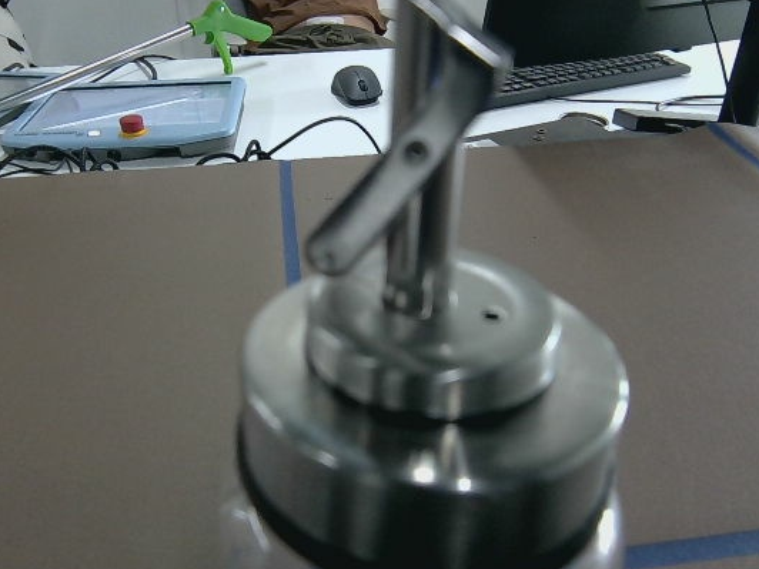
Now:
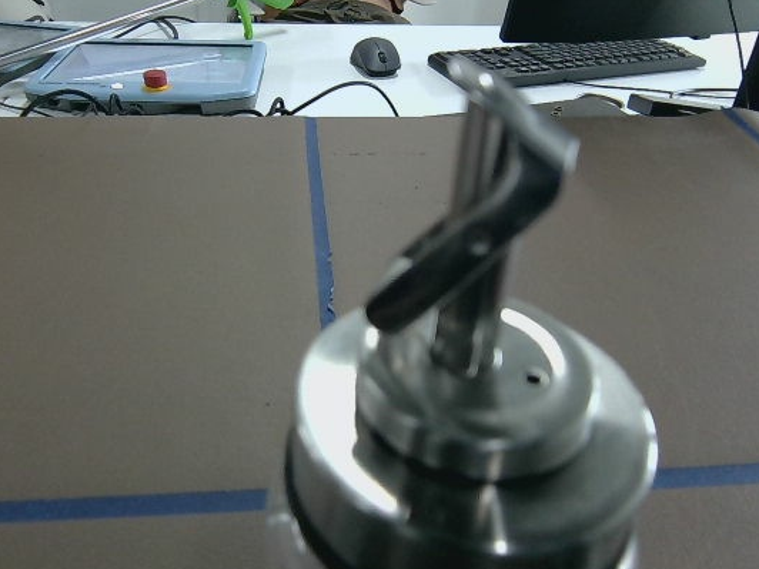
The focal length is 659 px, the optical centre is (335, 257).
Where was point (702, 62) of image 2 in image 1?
[687, 69]
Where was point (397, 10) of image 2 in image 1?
[380, 31]
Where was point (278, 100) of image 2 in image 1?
[254, 142]
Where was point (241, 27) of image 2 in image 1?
[221, 62]
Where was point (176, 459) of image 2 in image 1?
[136, 564]
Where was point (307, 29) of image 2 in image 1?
[287, 59]
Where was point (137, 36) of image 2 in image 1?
[115, 79]
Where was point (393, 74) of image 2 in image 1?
[374, 102]
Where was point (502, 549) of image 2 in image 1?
moved
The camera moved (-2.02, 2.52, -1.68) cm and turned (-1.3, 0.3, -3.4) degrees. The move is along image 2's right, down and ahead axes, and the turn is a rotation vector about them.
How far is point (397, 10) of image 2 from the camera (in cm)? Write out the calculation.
Match in image 1: (380, 31)
Lens distortion: small
Without the rotation = (380, 31) rotated by (1.3, -0.3, 3.4) degrees = (391, 17)
Shift in y = 17 - 10 = 7 px, too small to triangulate
Depth ≈ 194.0 cm
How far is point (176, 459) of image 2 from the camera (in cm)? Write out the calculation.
Match in image 1: (136, 564)
Lens distortion: small
Without the rotation = (136, 564) rotated by (1.3, -0.3, 3.4) degrees = (117, 534)
Shift in y = 534 - 459 = 75 px
Pixels from centre = 534 - 257 = 277 px
Depth = (focal length * move down - pixels from centre * move ahead) / shift = (659 * 2.52 - 277 * (-1.68)) / 75 = (1660.68 - (-465.36)) / 75 = 2126.04 / 75 = 28.3 cm
